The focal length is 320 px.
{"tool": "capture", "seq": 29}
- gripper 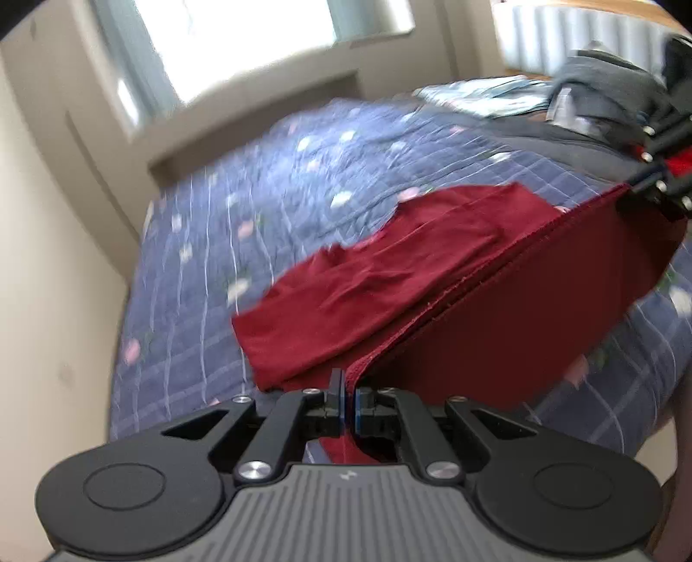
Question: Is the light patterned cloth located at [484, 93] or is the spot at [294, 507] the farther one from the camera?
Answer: In this photo, of the light patterned cloth located at [484, 93] and the spot at [294, 507], the more distant one is the light patterned cloth located at [484, 93].

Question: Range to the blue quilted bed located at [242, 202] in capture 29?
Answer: The distance between the camera and the blue quilted bed located at [242, 202] in capture 29 comes out to 80.2 cm.

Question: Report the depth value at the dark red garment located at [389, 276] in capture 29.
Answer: Relative to the camera, the dark red garment located at [389, 276] in capture 29 sits at a depth of 41.9 cm.

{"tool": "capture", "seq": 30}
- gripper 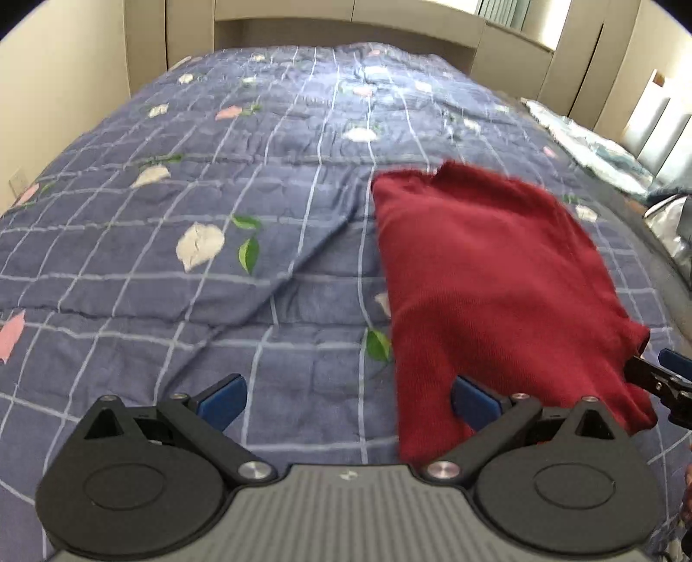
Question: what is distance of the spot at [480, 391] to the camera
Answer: The spot at [480, 391] has a depth from the camera of 11.6 cm.

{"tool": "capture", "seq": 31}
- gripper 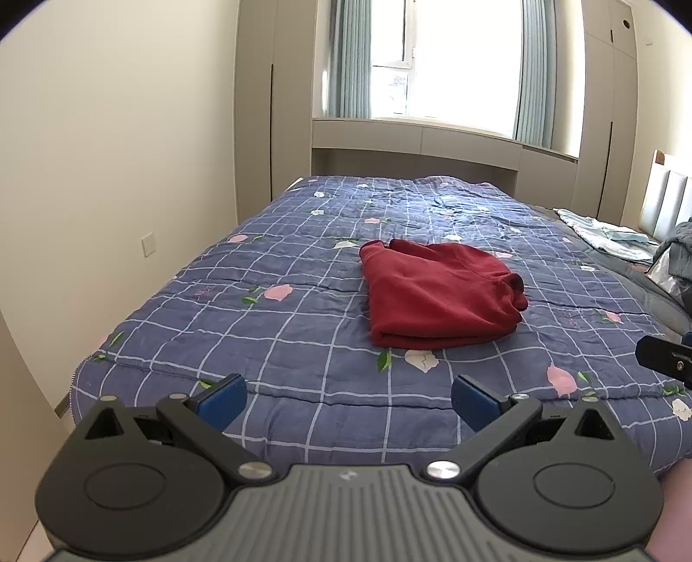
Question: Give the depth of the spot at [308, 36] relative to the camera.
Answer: Along the camera's viewing axis, the spot at [308, 36] is 153.4 cm out.

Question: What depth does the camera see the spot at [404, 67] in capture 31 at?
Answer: Looking through the camera, the spot at [404, 67] in capture 31 is about 207.7 cm away.

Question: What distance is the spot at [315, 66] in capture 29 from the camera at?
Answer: The distance between the lens and the spot at [315, 66] in capture 29 is 150.9 cm.

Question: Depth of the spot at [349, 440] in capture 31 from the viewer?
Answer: The distance between the camera and the spot at [349, 440] in capture 31 comes out to 26.8 cm.

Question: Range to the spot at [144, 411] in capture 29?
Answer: The spot at [144, 411] in capture 29 is at a depth of 38.4 cm.

